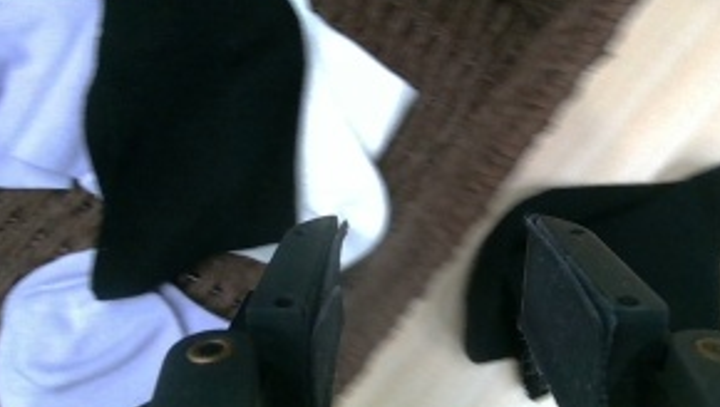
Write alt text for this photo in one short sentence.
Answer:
A robot gripper hovers over black and white sock-like garments, some on a brown textured surface and one on a pale surface beside it.
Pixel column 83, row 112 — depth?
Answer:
0.212 m
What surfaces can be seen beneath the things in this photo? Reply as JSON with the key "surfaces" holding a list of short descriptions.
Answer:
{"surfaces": ["brown woven mat or basket-like surface", "light wood-like surface"]}
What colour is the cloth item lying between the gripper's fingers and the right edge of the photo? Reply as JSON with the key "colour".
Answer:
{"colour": "black"}
